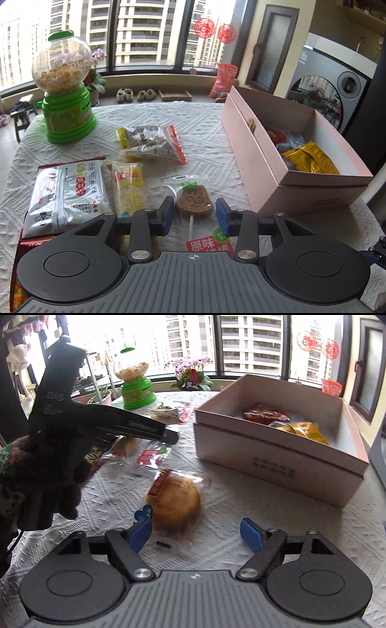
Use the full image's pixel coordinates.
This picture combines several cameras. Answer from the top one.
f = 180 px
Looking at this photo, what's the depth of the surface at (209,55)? 172.2 centimeters
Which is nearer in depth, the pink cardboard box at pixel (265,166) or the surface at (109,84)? the pink cardboard box at pixel (265,166)
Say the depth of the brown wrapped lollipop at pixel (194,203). 15.3 centimeters
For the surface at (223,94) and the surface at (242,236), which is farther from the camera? the surface at (223,94)
